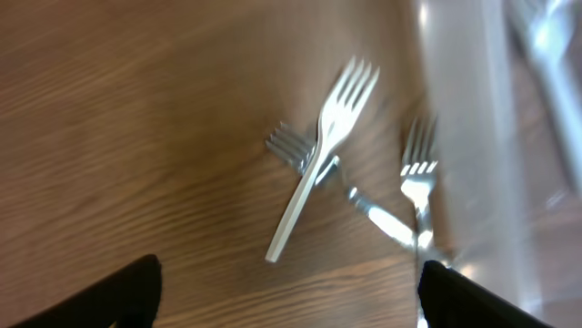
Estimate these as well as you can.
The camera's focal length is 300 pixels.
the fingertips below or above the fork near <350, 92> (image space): Below.
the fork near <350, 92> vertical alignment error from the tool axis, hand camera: Up 2.3 centimetres.
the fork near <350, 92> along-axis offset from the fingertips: 15.3 centimetres.
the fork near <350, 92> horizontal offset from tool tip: Right 4.4 centimetres.
